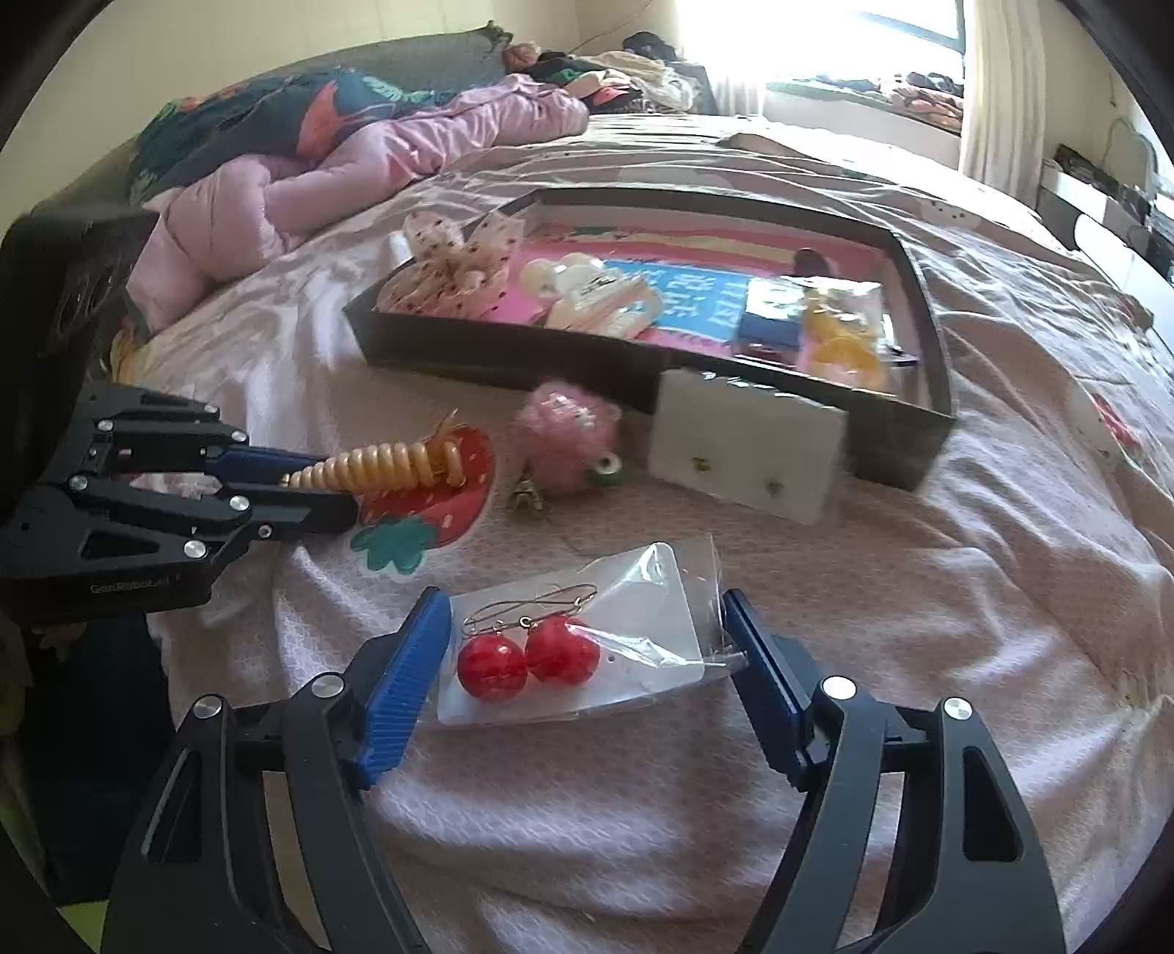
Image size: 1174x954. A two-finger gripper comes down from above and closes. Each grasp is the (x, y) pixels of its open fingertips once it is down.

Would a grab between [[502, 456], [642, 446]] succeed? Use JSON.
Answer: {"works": true}

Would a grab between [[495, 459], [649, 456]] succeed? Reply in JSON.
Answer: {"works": true}

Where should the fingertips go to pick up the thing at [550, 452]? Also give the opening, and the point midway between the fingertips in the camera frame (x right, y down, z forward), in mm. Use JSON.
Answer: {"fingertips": [[506, 454], [638, 447]], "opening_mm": 47, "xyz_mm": [-4, -11, 158]}

